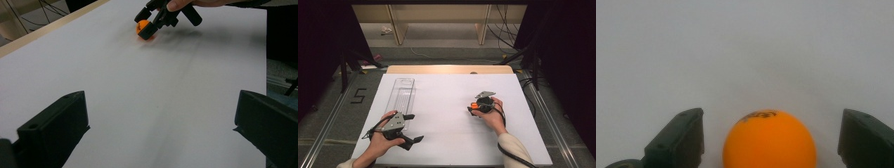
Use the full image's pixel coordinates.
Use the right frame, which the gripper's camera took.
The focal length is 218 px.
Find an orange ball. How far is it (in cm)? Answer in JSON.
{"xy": [768, 156], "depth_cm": 8.4}
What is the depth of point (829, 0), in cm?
18.7
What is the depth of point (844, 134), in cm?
9.4
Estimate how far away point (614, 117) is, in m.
0.126
